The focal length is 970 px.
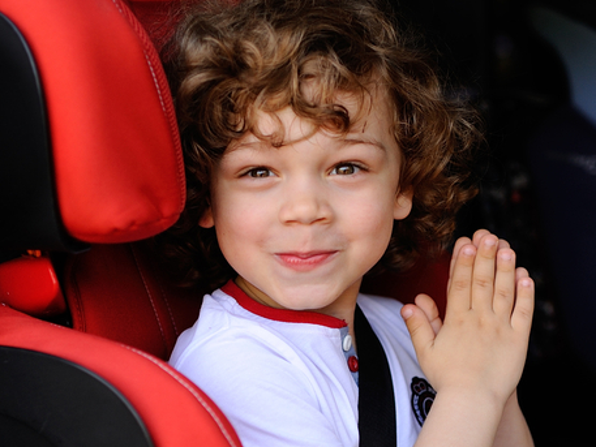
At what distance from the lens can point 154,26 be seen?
106 centimetres

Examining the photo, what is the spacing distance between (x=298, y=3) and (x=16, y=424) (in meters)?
0.53

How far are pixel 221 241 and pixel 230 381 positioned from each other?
162 millimetres

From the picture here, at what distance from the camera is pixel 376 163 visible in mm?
1019

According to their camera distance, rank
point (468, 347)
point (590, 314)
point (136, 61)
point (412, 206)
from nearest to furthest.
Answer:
1. point (136, 61)
2. point (468, 347)
3. point (412, 206)
4. point (590, 314)

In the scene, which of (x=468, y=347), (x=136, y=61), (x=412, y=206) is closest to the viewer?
(x=136, y=61)

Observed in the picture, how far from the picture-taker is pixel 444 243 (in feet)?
4.10

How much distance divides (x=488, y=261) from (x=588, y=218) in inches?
37.9

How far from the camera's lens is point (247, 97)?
3.22 feet

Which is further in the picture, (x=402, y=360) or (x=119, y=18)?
(x=402, y=360)

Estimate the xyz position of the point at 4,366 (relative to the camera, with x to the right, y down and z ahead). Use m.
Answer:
(-0.26, 0.13, 0.85)

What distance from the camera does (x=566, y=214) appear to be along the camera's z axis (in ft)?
6.22

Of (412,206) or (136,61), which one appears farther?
(412,206)

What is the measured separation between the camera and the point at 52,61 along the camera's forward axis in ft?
2.61

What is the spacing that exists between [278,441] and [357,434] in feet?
0.46

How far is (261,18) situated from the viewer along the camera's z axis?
1.03 m

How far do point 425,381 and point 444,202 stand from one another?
219 millimetres

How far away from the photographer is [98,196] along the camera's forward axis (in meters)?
0.81

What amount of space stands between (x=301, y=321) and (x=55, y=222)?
31 cm

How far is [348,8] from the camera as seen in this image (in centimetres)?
109

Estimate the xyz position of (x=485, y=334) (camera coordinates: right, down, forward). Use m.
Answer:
(0.19, 0.11, 1.00)

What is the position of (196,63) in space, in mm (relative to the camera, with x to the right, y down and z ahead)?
(-105, -165, 1013)

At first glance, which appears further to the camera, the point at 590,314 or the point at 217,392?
the point at 590,314
